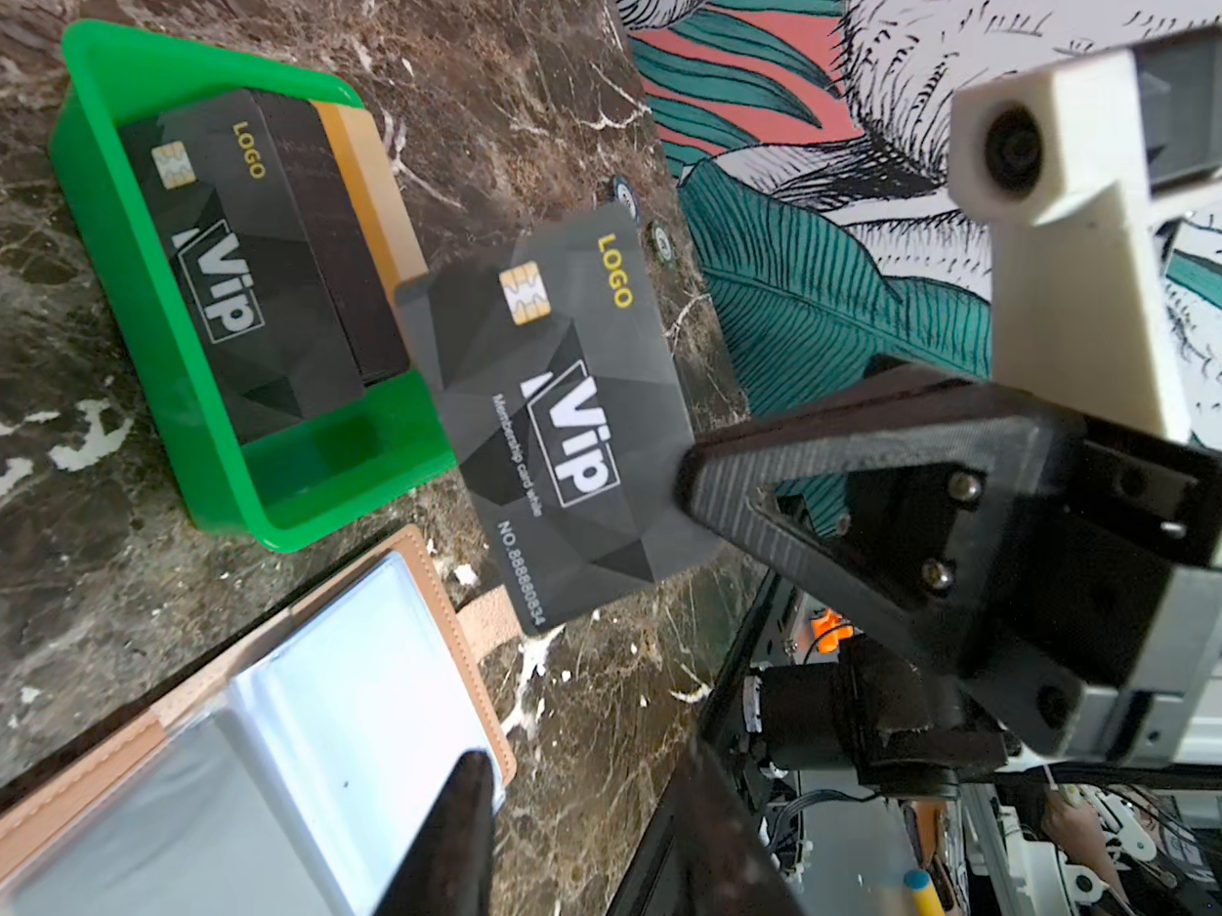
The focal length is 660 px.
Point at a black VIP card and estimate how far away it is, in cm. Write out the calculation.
Position in the image: (529, 324)
Edges: (507, 250), (641, 588)
Span in the image = sqrt((641 - 507)^2 + (588 - 250)^2) = 364 px
True span: about 8.2 cm
Depth = focal length * true span / span in the image = 660 * 8.2 / 364 = 14.9 cm
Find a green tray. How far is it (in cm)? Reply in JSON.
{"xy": [281, 487], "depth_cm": 21.5}
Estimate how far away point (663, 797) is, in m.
0.357
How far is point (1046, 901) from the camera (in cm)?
105.4
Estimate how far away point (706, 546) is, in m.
0.164
